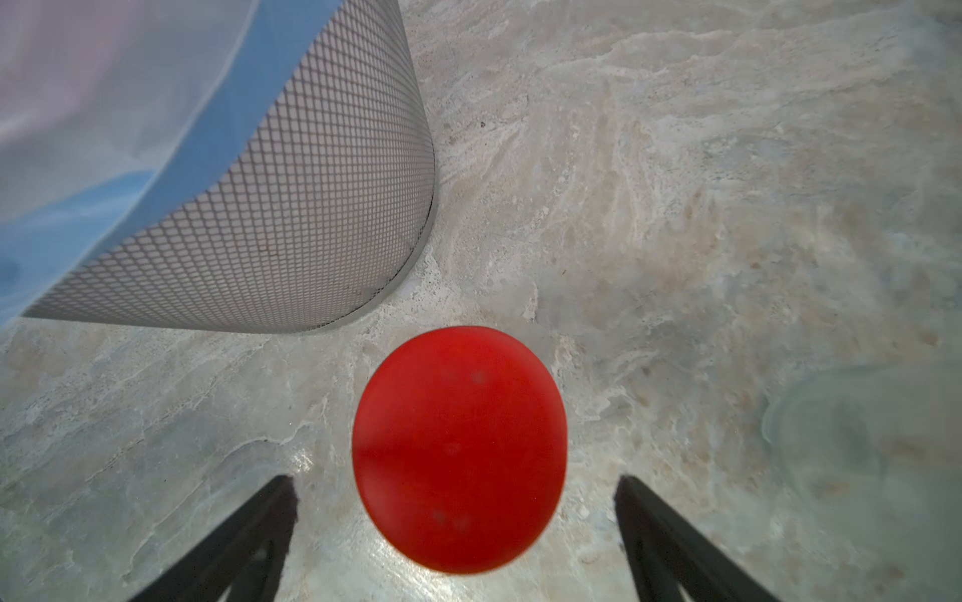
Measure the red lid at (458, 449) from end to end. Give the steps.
Physical size ≈ 6.4 cm
Edge pixels: (352, 449), (566, 449)
Size in the image = 566 - 352 = 214 px
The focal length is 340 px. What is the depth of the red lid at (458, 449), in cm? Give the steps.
Depth = focal length · physical size / size in the image = 340 · 6.4 / 214 = 10.2 cm
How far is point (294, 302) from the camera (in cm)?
18.1
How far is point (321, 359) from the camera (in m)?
0.249
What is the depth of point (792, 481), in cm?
19.2
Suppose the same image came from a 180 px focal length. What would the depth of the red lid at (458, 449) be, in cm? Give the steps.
Depth = focal length · physical size / size in the image = 180 · 6.4 / 214 = 5.4 cm
